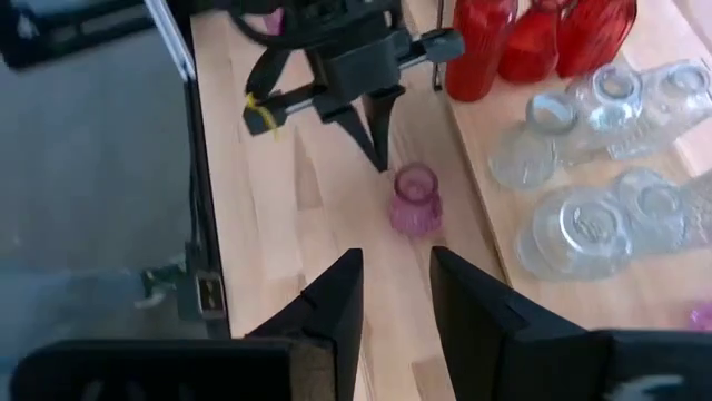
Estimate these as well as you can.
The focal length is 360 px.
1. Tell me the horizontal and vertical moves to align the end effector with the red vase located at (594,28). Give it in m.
0.212 meters to the right, then 0.090 meters up
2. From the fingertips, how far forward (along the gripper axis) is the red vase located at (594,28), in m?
0.286 meters
